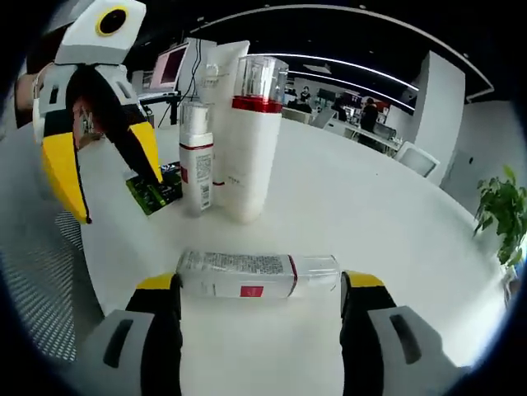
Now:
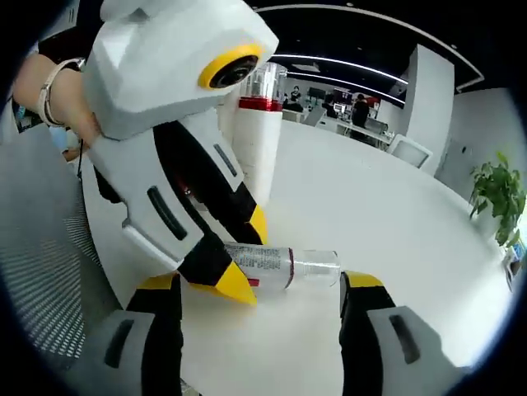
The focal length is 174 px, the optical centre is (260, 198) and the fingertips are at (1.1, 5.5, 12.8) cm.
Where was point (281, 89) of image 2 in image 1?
[281, 88]
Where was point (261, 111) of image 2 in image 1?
[256, 112]
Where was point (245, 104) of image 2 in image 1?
[239, 104]
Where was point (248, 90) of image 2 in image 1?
[243, 88]
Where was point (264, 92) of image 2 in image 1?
[261, 91]
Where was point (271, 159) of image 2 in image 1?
[267, 165]
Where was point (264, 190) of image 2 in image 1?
[259, 201]
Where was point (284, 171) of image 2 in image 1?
[285, 176]
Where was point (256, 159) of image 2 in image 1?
[250, 166]
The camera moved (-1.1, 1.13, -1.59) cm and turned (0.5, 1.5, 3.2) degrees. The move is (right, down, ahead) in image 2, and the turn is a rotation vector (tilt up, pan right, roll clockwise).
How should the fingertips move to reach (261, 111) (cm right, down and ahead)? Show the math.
Match in image 1: (256, 112)
Lens distortion: small
Without the rotation = (256, 112) rotated by (-0.5, -1.5, -3.2) degrees = (247, 114)
Parallax in x = 247 - 261 = -14 px
Pixels from centre = 247 - 260 = -13 px
Depth = (focal length * move right - pixels from centre * move ahead) / parallax = (174 * (-1.1) - (-13) * (-1.59)) / (-14) = (-191.4 - 20.67) / (-14) = -212.07 / (-14) = 15.1 cm
Right of the camera ≈ 0.0 cm
Down from the camera ≈ -8.2 cm
Offset = (right, down, depth) - fingertips = (0.0, -8.2, 15.1) - (1.1, 5.5, 12.8) = (-1.1, -13.7, 2.3) cm
Is that point where the fingertips would close? no
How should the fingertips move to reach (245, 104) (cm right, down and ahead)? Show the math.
Match in image 1: (239, 104)
Lens distortion: large, but it mostly cancels out here
Without the rotation = (239, 104) rotated by (-0.5, -1.5, -3.2) degrees = (229, 107)
Parallax in x = 229 - 245 = -16 px
Pixels from centre = 229 - 260 = -31 px
Depth = (focal length * move right - pixels from centre * move ahead) / parallax = (174 * (-1.1) - (-31) * (-1.59)) / (-16) = (-191.4 - 49.29) / (-16) = -240.69 / (-16) = 15.0 cm
Right of the camera ≈ -1.5 cm
Down from the camera ≈ -9.1 cm
Offset = (right, down, depth) - fingertips = (-1.5, -9.1, 15.0) - (1.1, 5.5, 12.8) = (-2.6, -14.6, 2.2) cm
Is that point where the fingertips would close? no
